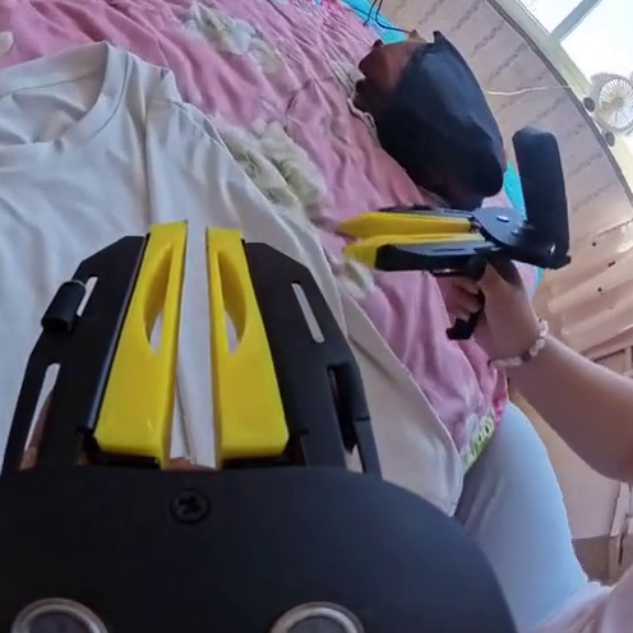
viewer distance to pixel [328, 351]	8.7 cm
depth of pixel [115, 183]	27.7 cm
closer to camera (pixel [442, 222] vs pixel [448, 110])	pixel [442, 222]
farther of pixel [203, 213] and pixel [324, 172]	pixel [324, 172]
distance pixel [448, 110] to pixel [442, 222]	43.3 cm
distance from camera to pixel [429, 426]	44.5 cm
